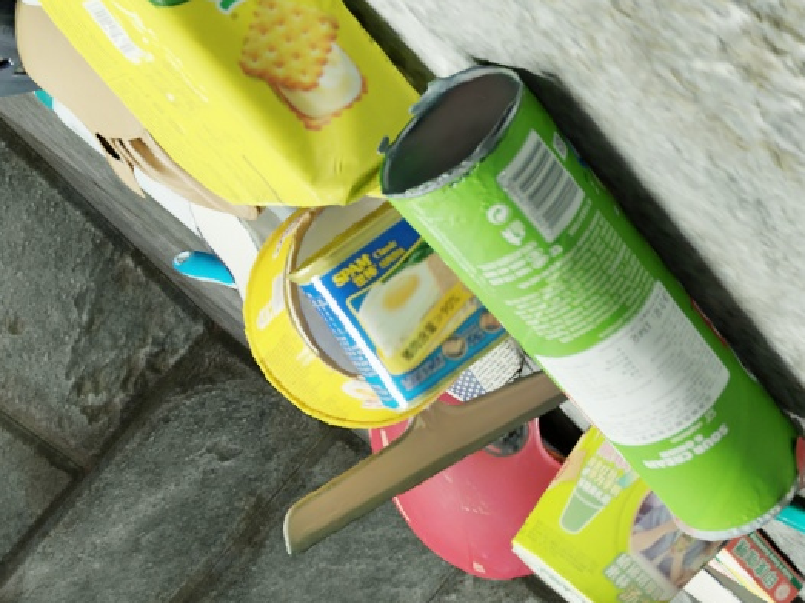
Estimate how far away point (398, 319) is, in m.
0.648
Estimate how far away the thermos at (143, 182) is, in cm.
124.0
